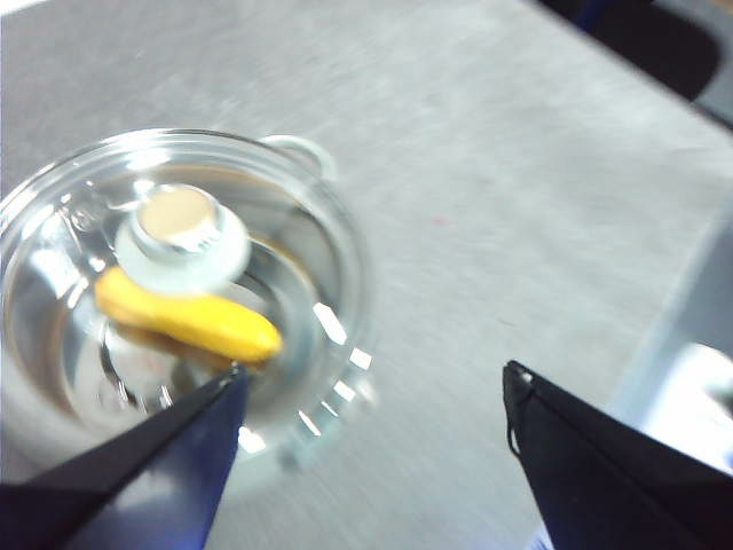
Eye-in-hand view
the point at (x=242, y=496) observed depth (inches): 15
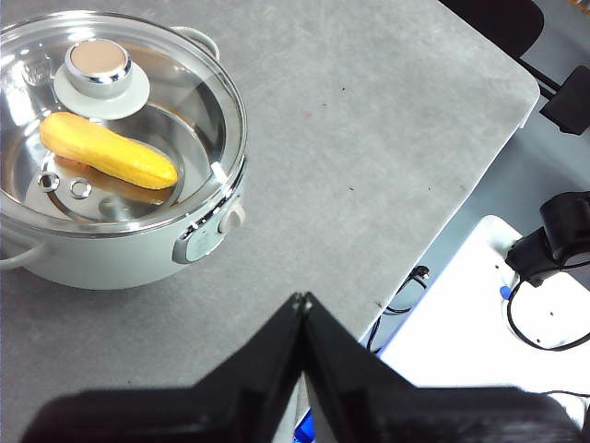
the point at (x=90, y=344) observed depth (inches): 16
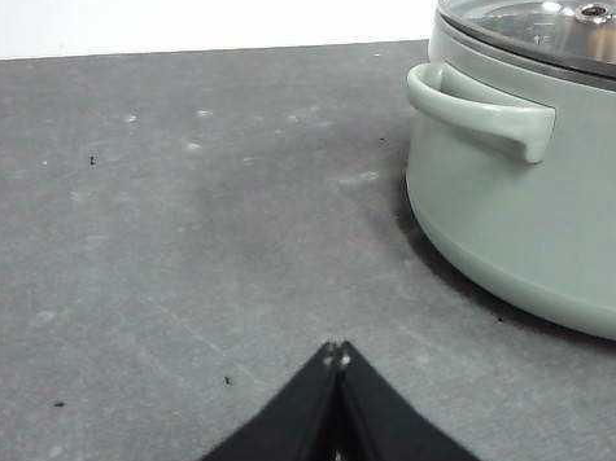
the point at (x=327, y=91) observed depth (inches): 23
